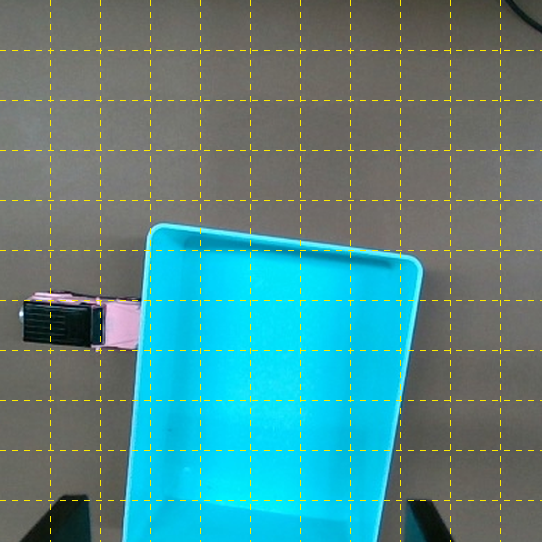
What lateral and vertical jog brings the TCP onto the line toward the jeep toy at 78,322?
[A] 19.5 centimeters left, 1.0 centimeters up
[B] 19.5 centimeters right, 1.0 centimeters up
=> [A]
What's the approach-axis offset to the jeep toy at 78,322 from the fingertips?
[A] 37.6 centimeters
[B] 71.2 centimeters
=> [A]
